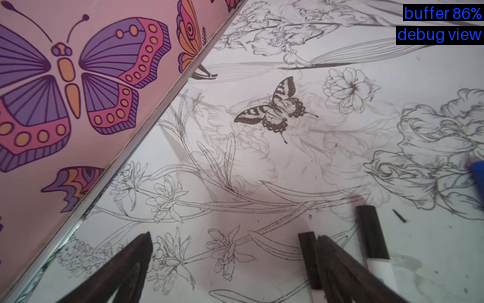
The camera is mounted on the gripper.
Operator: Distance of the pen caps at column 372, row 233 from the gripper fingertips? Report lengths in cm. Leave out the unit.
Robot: 10.8
